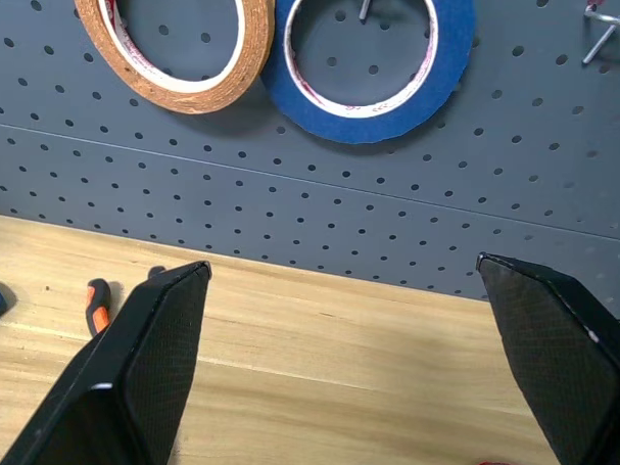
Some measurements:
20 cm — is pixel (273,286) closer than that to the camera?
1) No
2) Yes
1

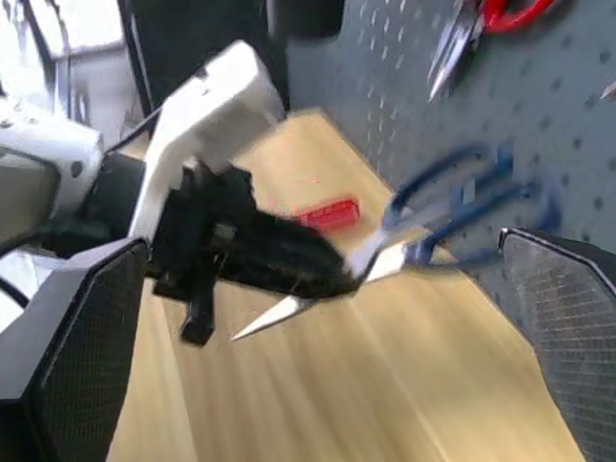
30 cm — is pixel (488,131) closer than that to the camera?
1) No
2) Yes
1

